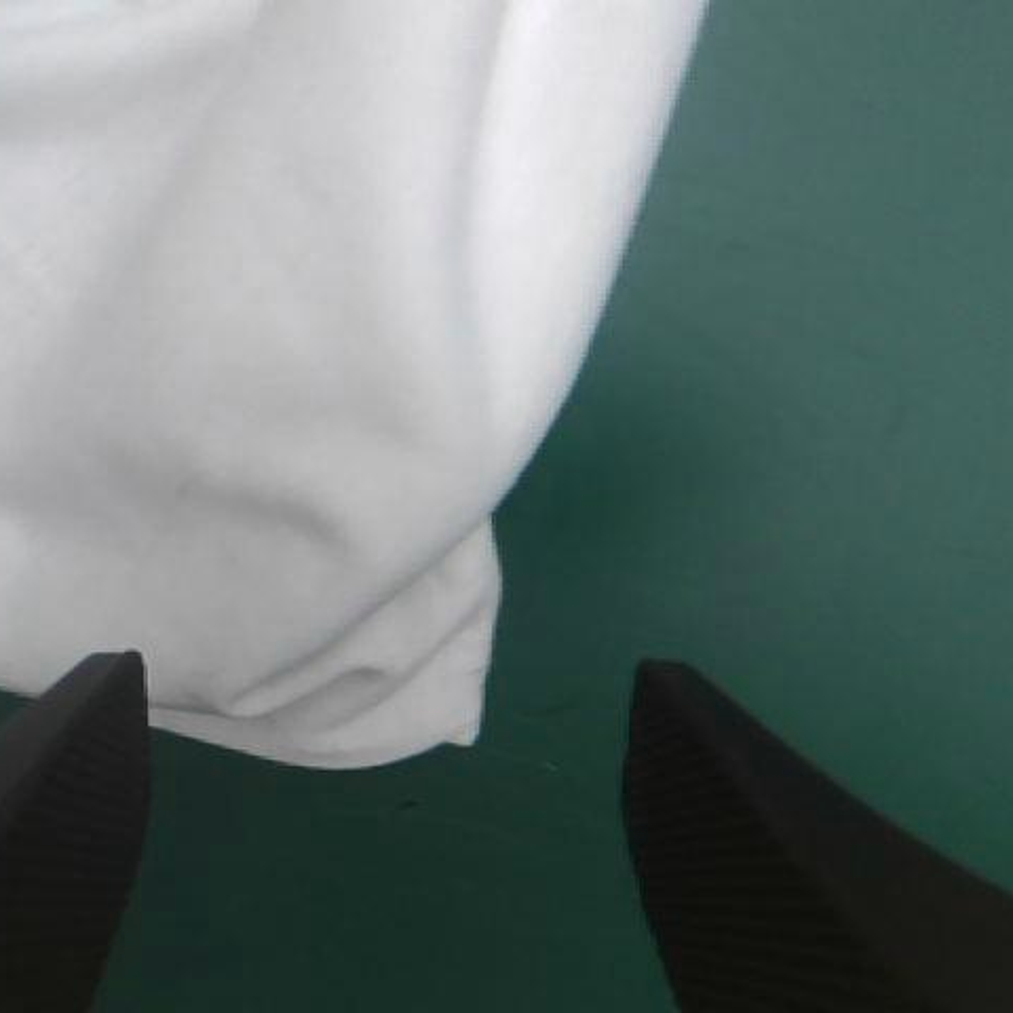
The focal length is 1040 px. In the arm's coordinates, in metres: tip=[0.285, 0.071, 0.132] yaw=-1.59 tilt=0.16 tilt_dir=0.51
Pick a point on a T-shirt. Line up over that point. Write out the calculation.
T-shirt: at (123, 319)
Spot straight below the gripper: (407, 595)
Gap right in the picture ≈ -0.048 m
Gap up in the picture ≈ 0.041 m
Picture right, in the arm's axes = (cos(yaw), sin(yaw)) = (cos(-1.59), sin(-1.59)) = (-0.019, -1.000)
Picture up, in the arm's axes = (-sin(yaw), cos(yaw)) = (1.000, -0.019)
Move = gap right × picture right + gap up × picture up = -0.048 × (-0.019, -1.000) + 0.041 × (1.000, -0.019) = (0.042, 0.047) m
Target = tip + move = (0.285, 0.071) + (0.042, 0.047) = (0.327, 0.118) m
Distance to move = √(0.042² + 0.047²) = 0.063 m
Lined up before the move (within 0.02 m)? 0.063 ≥ 0.02, so no
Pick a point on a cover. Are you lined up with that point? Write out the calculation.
Cover: at (273, 359)
Spot straight below the gripper: (407, 595)
Gap right in the picture ≈ -0.023 m
Gap up in the picture ≈ 0.037 m
Picture right, in the arm's axes = (cos(yaw), sin(yaw)) = (cos(-1.59), sin(-1.59)) = (-0.019, -1.000)
Picture up, in the arm's axes = (-sin(yaw), cos(yaw)) = (1.000, -0.019)
Move = gap right × picture right + gap up × picture up = -0.023 × (-0.019, -1.000) + 0.037 × (1.000, -0.019) = (0.037, 0.022) m
Target = tip + move = (0.285, 0.071) + (0.037, 0.022) = (0.322, 0.093) m
Distance to move = √(0.037² + 0.022²) = 0.043 m
Lined up (within 0.02 m)? 0.043 ≥ 0.02, so no
